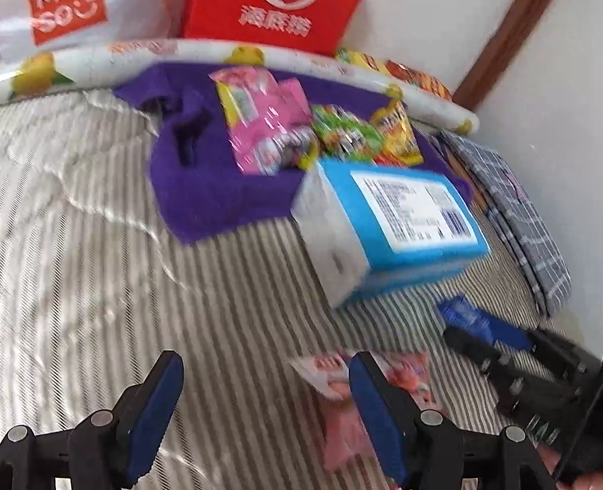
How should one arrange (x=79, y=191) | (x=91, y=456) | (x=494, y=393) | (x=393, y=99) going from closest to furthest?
(x=91, y=456), (x=79, y=191), (x=494, y=393), (x=393, y=99)

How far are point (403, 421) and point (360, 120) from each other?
245 mm

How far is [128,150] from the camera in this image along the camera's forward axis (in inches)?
9.15

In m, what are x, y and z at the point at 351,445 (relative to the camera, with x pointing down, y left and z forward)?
(0.108, -0.031, 0.142)

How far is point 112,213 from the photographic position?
0.192 m

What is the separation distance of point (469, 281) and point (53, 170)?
0.415m

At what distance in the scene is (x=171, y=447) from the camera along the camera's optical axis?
123 millimetres

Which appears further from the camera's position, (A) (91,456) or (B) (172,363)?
(B) (172,363)

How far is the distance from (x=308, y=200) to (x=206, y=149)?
0.106m

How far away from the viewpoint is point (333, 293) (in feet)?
0.678

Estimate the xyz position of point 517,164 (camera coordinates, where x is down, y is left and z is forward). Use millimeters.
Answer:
(-214, -544, 621)

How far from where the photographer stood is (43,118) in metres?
0.219

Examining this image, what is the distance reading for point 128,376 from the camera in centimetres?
13.6

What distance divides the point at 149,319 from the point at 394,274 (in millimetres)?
154

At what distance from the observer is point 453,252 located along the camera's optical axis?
21.5cm

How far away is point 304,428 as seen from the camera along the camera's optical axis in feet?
0.514

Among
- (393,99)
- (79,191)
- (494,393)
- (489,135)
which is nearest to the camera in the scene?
(79,191)

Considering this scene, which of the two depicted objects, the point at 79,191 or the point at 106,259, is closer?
the point at 106,259

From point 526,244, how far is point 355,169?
31.7cm

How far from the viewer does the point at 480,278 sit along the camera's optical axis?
0.315 m

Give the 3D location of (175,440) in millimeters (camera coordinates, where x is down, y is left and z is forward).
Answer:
(100, 63, 127)

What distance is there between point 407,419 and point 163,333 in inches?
5.47

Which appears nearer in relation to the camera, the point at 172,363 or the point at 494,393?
the point at 172,363
